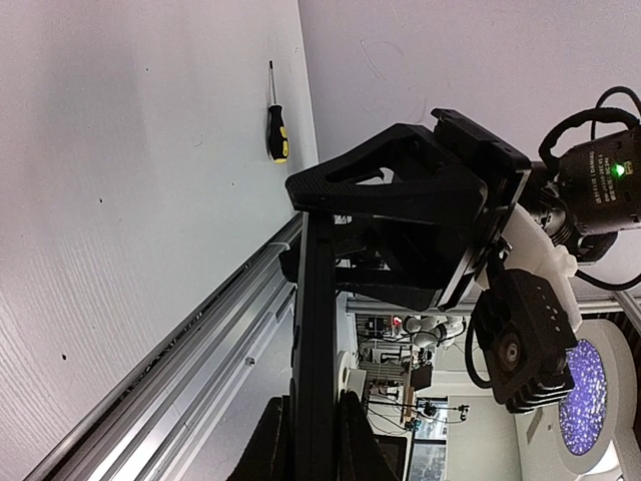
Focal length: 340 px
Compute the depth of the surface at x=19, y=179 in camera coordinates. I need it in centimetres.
Around 14.8 centimetres.
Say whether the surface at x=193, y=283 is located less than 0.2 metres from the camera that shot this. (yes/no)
No
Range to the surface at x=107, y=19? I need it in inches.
Maybe 7.6 inches.
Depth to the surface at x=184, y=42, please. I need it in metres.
I'd say 0.286 metres.
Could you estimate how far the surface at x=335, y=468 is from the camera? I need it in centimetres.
Looks like 5.9 centimetres.
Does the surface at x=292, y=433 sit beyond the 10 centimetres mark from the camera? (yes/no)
No
